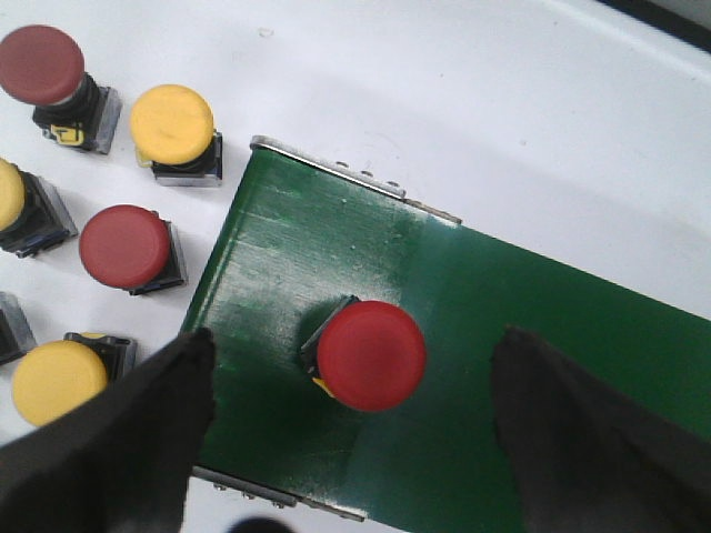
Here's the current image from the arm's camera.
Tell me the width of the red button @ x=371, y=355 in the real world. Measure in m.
0.039
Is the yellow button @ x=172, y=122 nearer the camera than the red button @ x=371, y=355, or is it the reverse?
red button
